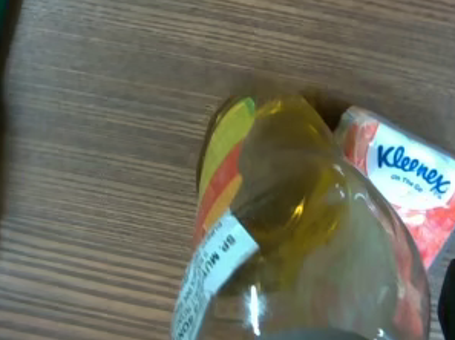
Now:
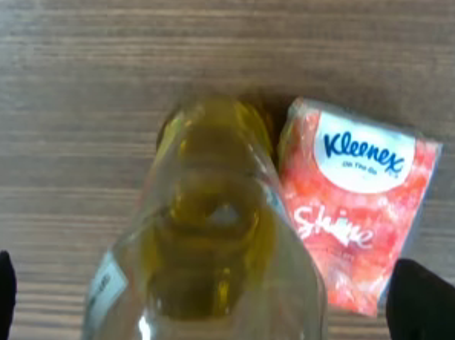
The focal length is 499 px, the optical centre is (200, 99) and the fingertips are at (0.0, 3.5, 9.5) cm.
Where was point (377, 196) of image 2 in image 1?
[417, 213]
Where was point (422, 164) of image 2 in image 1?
out of view
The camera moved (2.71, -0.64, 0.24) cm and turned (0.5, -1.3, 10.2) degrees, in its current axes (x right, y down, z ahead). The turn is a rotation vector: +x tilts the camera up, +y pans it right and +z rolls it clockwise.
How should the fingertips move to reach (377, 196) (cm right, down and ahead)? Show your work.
Match in image 1: (417, 213)
Lens distortion: small
With the camera's turn undone = (417, 213) rotated by (-0.5, 1.3, -10.2) degrees = (448, 177)
Disparity in x = 448 - 377 = 71 px
Pixels from centre = 448 - 200 = 248 px
Depth = (focal length * move right - pixels from centre * move ahead) / disparity = (499 * 2.71 - 248 * 0.24) / 71 = (1352.29 - 59.52) / 71 = 1292.77 / 71 = 18.2 cm
Right of the camera = (x - centre x) * depth / focal length = (377 - 200) * 18.2 / 499 = 6.5 cm
Down from the camera = (y - centre y) * depth / focal length = (196 - 99) * 18.2 / 499 = 3.5 cm
From the fingertips = (right, down, depth) - fingertips = (6.5, 3.5, 18.2) - (0.0, 3.5, 9.5) = (6.5, 0.0, 8.7) cm
Between the fingers? no
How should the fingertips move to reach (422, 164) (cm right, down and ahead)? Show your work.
Match in image 1: out of view, so can't triangulate
Estimated depth ~ 17.9 cm
Right of the camera = (x - centre x) * depth / focal length = (422 - 200) * 17.9 / 499 = 8.0 cm
Down from the camera = (y - centre y) * depth / focal length = (164 - 99) * 17.9 / 499 = 2.3 cm
From the fingertips = (right, down, depth) - fingertips = (8.0, 2.3, 17.9) - (0.0, 3.5, 9.5) = (8.0, -1.2, 8.4) cm
Between the fingers? no
